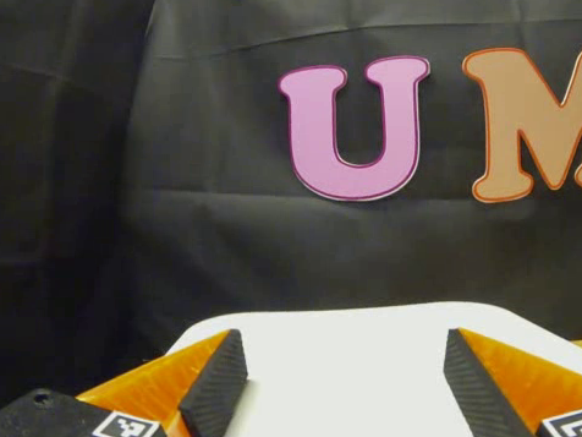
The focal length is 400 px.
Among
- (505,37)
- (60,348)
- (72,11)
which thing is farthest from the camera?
(60,348)

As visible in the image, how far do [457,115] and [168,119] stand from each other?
639mm

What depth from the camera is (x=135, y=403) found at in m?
0.100

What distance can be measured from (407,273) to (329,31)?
0.557 metres

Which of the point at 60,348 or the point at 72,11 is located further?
the point at 60,348

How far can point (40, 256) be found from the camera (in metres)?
0.679

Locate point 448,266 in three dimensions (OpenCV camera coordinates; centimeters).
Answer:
(28.4, 10.8, 67.0)

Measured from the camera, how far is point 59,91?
66.3cm

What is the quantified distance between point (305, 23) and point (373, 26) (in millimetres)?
149

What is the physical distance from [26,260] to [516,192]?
36.68 inches

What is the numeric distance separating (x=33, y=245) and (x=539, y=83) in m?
1.006

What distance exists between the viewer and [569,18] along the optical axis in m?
0.471

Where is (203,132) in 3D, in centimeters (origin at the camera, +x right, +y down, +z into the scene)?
(-19.6, -20.6, 81.8)

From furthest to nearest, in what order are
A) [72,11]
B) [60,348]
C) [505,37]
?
[60,348] > [72,11] > [505,37]

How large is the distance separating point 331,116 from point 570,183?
0.465 meters

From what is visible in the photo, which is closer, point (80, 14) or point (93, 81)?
point (80, 14)

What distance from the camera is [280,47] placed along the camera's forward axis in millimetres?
723

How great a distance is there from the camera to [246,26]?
2.483ft

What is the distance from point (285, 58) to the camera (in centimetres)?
72.0

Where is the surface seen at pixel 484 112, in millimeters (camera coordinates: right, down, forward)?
(327, -198, 572)

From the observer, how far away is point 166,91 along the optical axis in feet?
2.800

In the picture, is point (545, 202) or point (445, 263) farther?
point (445, 263)

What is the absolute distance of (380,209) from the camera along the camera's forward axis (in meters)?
0.692
